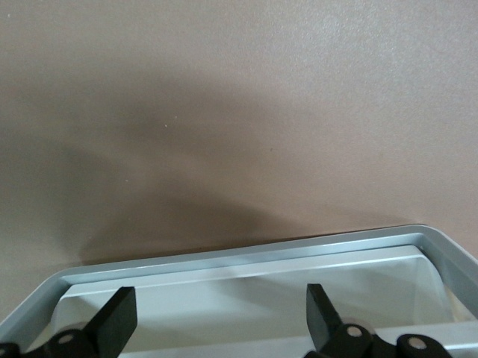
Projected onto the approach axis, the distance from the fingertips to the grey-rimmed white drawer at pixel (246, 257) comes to 39 mm.
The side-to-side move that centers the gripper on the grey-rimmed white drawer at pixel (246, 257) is 14 mm right.
